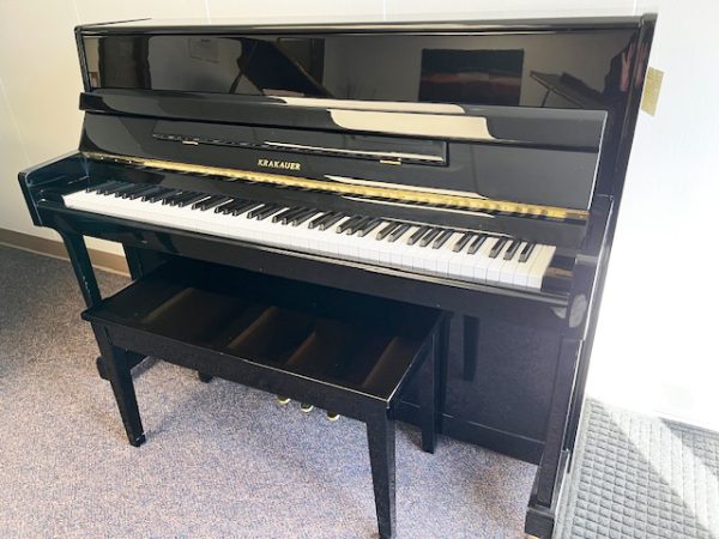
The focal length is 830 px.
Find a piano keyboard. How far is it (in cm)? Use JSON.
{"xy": [326, 232], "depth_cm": 186.2}
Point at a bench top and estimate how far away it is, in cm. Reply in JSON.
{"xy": [277, 323], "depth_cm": 203.8}
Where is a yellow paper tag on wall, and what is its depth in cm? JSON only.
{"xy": [651, 91], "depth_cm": 187.7}
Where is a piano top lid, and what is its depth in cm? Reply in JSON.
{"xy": [354, 28], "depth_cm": 187.9}
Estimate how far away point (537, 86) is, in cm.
176.0
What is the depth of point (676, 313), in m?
2.24
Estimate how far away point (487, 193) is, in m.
1.78
